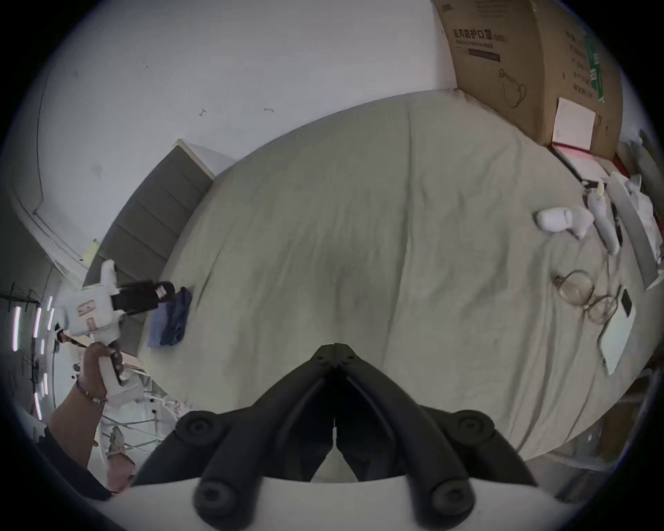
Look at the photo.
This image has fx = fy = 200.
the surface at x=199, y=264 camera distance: 20.8in
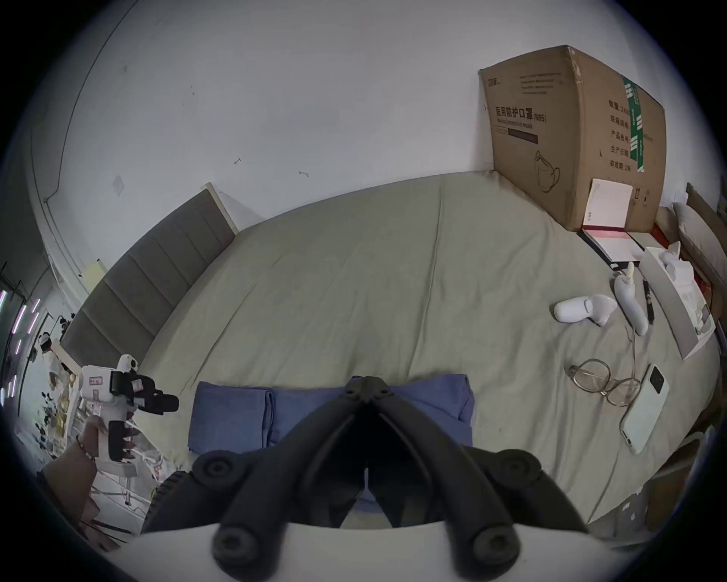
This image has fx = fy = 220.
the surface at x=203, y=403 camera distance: 12.8in
